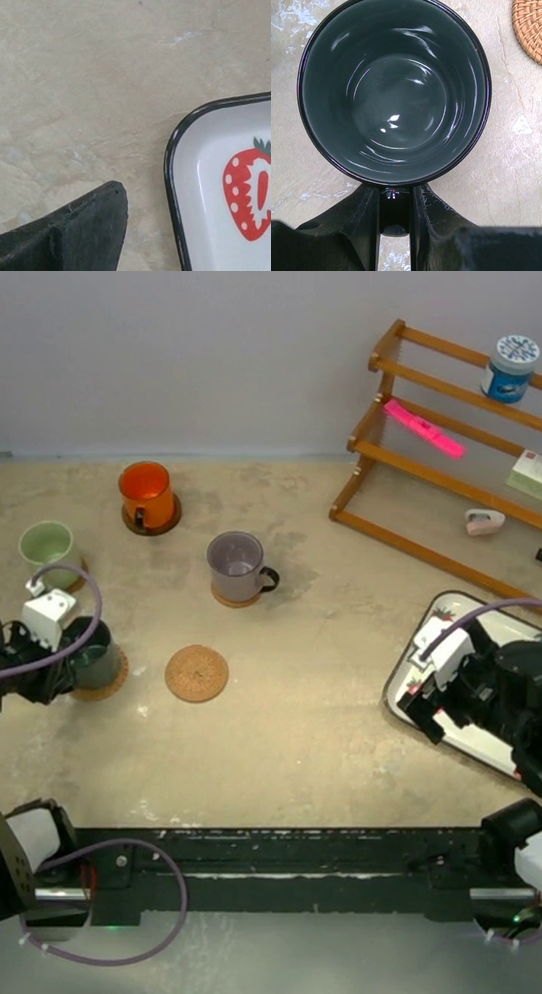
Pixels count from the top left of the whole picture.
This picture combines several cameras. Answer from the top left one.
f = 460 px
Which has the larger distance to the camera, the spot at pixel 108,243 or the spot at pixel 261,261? The spot at pixel 261,261 is the farther one.
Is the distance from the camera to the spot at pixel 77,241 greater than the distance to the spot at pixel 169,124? No.
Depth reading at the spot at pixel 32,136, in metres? 0.300 m or so.
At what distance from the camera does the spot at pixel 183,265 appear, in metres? Looks like 0.277 m.
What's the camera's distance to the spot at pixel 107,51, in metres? 0.308 m or so.
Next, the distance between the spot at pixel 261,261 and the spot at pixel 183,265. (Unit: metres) approx 0.055 m
